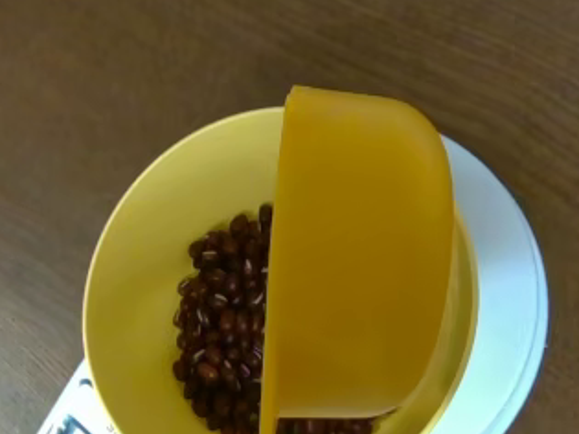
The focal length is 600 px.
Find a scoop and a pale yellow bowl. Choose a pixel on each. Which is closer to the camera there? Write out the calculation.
Scoop: at (363, 225), depth ~ 10.3 cm
Pale yellow bowl: at (208, 182), depth ~ 20.9 cm
Comparison: 10.3 < 20.9
Closer to the camera: scoop
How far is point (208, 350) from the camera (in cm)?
20.9
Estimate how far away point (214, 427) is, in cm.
20.4
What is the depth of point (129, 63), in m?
0.318
